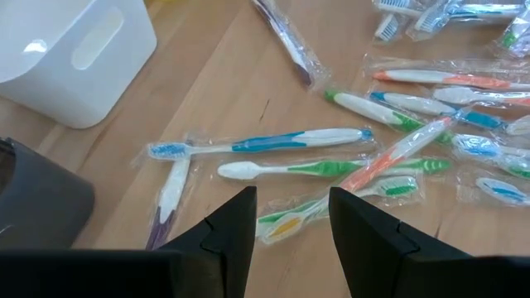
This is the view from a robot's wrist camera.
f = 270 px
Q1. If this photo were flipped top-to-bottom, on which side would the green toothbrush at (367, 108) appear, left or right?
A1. right

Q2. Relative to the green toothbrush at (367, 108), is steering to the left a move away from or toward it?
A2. away from

